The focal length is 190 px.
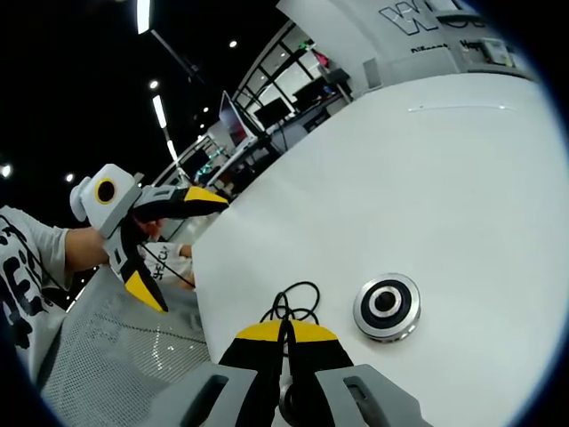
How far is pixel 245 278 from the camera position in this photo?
0.774 ft

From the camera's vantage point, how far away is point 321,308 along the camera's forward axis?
14.0 cm

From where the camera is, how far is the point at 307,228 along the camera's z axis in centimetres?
23.4

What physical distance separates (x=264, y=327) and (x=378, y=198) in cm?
17.3

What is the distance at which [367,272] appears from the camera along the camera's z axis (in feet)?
0.447

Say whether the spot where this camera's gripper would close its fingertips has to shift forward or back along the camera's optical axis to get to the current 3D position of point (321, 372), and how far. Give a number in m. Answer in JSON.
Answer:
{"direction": "back", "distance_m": 0.074}

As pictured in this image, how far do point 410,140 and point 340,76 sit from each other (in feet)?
6.690

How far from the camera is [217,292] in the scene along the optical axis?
25.4cm

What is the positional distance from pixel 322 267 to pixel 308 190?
16.8cm

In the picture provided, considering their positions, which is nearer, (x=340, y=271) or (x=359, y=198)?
(x=340, y=271)

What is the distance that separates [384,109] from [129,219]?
2.043ft

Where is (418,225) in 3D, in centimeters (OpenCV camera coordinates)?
(11.3, -0.2, 13.2)

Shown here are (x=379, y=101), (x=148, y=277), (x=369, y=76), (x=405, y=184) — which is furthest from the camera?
(x=369, y=76)

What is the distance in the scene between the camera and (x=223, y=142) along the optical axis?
3.477m

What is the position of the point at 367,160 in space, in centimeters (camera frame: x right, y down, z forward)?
(12.7, -10.4, 26.1)

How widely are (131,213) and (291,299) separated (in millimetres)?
215

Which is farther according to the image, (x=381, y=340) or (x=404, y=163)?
(x=404, y=163)

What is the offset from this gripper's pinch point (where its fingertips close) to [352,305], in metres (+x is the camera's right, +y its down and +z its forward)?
(0.045, -0.004, -0.001)

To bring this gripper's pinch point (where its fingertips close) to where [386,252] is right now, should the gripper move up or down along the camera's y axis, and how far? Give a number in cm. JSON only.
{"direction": "up", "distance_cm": 4.2}

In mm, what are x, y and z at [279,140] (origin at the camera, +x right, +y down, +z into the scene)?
(-60, -804, 1621)

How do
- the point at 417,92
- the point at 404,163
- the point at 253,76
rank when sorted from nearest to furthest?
the point at 404,163 < the point at 417,92 < the point at 253,76

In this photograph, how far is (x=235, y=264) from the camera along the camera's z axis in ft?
0.919

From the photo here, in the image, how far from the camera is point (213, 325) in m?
0.203

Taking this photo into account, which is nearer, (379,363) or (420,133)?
(379,363)

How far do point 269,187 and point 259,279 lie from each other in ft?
0.977

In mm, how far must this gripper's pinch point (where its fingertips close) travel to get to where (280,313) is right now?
39

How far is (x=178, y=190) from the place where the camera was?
180 mm
